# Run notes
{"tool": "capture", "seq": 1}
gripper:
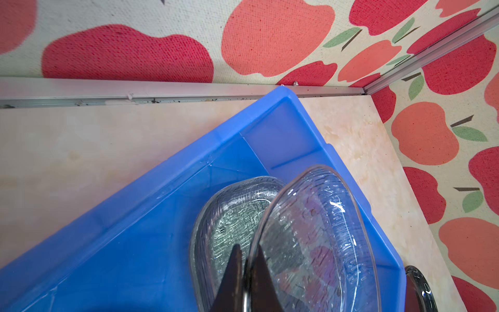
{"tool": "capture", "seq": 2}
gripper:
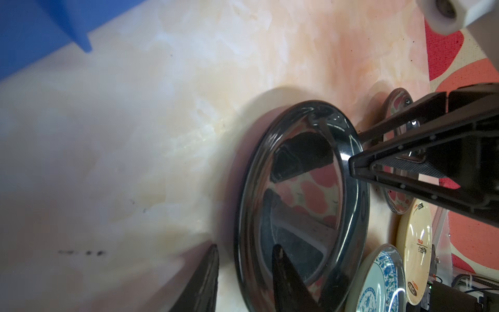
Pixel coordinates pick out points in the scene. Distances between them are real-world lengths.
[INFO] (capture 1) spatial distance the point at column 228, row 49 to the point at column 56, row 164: 0.216m
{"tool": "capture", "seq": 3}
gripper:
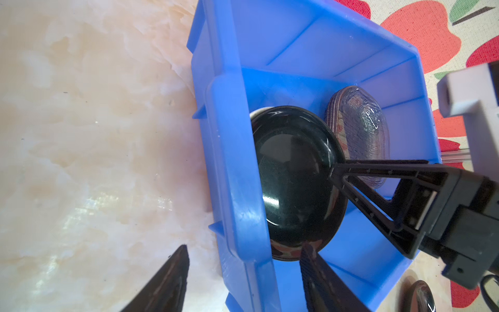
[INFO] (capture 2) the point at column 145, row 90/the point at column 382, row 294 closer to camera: The point at column 145, row 90
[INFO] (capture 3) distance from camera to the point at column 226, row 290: 0.175m
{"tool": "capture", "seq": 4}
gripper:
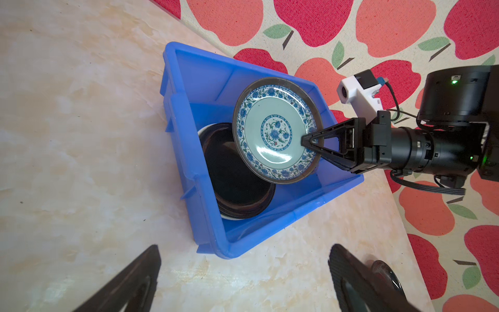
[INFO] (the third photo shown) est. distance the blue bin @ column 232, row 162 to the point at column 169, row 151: 0.097m
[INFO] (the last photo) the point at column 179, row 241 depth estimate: 0.222m
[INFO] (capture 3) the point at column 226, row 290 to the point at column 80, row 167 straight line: 0.164m
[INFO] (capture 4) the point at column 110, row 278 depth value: 0.176m
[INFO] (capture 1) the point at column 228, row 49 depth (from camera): 0.237m
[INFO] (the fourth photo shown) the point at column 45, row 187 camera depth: 0.177m
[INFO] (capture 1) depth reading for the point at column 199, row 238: 0.157m
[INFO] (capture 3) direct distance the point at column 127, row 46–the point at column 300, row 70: 0.209m
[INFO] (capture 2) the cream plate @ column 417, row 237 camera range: 0.308m
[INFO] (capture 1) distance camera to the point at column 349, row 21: 0.281m
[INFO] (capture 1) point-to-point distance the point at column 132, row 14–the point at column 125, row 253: 0.197m
